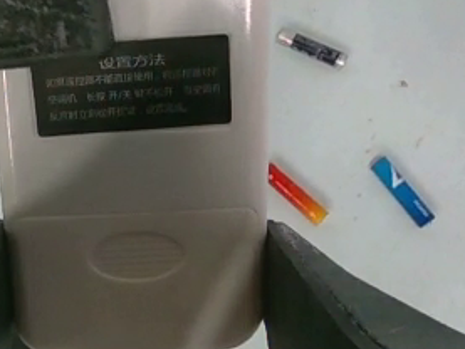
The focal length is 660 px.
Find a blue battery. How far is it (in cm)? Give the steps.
Position in the image: (381, 166)
Edges: (375, 159), (428, 222)
Size in pixels = √((428 − 375)² + (222 − 159)²) = 82 px
Actual size ≈ 4.4 cm
Depth = focal length × actual size / size in pixels = 660 × 4.4 / 82 = 35.4 cm
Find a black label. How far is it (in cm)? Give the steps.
Position in the image: (155, 83)
Edges: (35, 92), (229, 79)
Size in pixels = √((229 − 35)² + (92 − 79)²) = 194 px
Actual size ≈ 3.7 cm
Depth = focal length × actual size / size in pixels = 660 × 3.7 / 194 = 12.6 cm
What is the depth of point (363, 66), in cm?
39.1
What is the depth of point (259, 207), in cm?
13.2
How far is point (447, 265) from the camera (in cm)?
35.4
